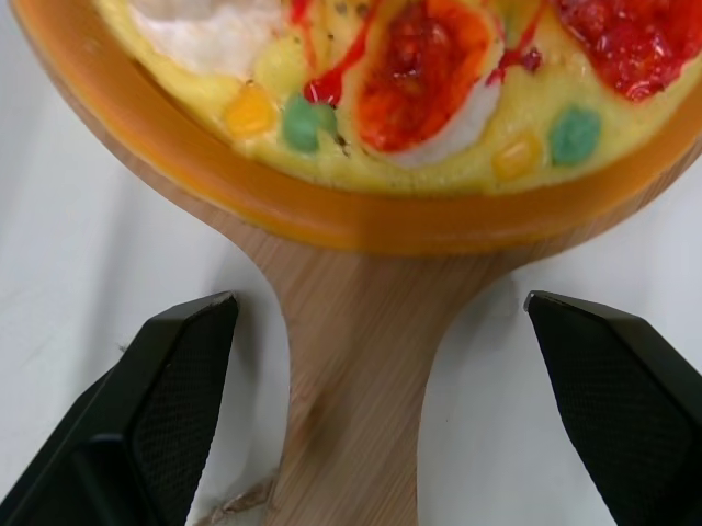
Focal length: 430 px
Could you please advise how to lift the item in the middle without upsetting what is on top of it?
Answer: Grip its narrow part firmly and keep it level as you lift slowly.
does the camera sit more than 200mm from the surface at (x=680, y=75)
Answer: No.
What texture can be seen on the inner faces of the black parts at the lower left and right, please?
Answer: A fine, mesh-like texture
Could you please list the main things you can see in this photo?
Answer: Pizza-like item, wooden paddle, gripper fingers, white surface
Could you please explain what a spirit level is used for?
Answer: A spirit level is used to check whether a surface is perfectly horizontal or vertical.
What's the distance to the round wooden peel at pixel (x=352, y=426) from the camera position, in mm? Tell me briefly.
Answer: Approximately 96mm.
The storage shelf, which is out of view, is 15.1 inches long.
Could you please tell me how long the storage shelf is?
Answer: 15.1 inches
